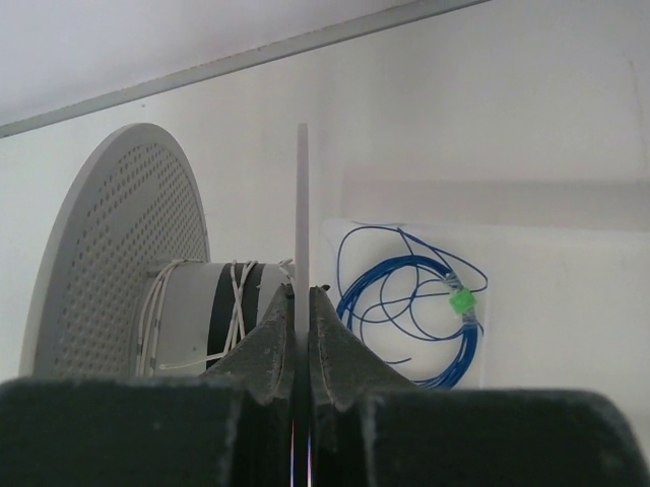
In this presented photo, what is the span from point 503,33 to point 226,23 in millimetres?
291

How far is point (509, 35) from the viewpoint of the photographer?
0.413 meters

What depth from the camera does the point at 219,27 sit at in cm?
49.3

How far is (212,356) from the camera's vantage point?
0.493 ft

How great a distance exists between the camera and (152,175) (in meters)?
0.169

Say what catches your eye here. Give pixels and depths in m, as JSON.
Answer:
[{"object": "green tag", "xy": [460, 300], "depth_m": 0.378}]

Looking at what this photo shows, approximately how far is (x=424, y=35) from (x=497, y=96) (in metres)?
0.103

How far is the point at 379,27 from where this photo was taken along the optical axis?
469 mm

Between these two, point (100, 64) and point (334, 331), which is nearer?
point (334, 331)

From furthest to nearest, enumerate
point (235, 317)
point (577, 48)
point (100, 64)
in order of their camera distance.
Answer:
1. point (100, 64)
2. point (577, 48)
3. point (235, 317)

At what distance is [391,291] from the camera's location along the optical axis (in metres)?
0.412

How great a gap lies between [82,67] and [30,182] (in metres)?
0.215

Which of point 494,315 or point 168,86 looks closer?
point 494,315

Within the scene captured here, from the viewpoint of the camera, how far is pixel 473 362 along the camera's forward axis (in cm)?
37.9

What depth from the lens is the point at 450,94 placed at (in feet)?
1.397

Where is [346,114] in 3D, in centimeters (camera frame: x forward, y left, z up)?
(46.4, -2.2, 13.7)

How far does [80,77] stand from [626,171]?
63.7 centimetres

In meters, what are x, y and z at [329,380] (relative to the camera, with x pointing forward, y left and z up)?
(0.074, -0.001, -0.023)
